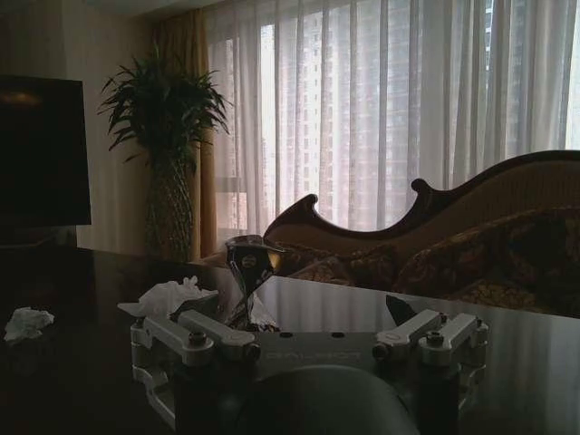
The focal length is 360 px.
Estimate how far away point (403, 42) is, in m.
2.15
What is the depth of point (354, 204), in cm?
238.4
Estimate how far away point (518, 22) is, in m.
1.90
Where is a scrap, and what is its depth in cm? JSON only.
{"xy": [28, 324], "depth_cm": 34.1}
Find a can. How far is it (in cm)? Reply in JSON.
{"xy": [250, 268], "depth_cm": 29.4}
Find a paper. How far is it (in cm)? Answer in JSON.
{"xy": [168, 296], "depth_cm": 38.5}
